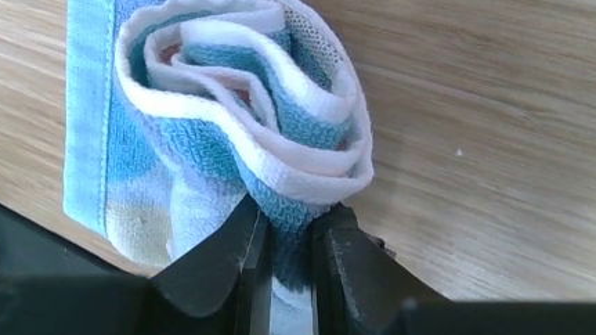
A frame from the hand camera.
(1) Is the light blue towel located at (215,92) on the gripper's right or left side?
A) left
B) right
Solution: A
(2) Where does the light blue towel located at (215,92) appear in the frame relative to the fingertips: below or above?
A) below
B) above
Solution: B
